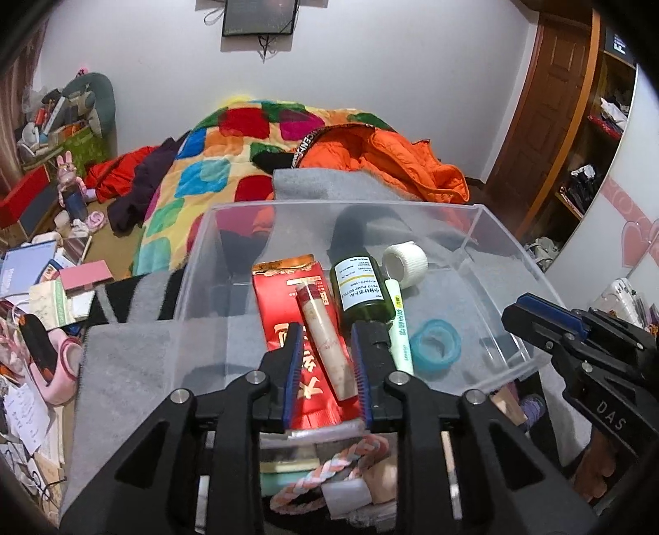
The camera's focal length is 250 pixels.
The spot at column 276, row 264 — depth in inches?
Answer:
7.8 inches
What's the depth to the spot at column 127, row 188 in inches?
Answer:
27.2 inches
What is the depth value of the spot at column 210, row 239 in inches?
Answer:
6.4 inches
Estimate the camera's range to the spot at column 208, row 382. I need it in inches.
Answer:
4.7 inches
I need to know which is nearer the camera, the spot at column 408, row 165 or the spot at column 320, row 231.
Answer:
the spot at column 320, row 231
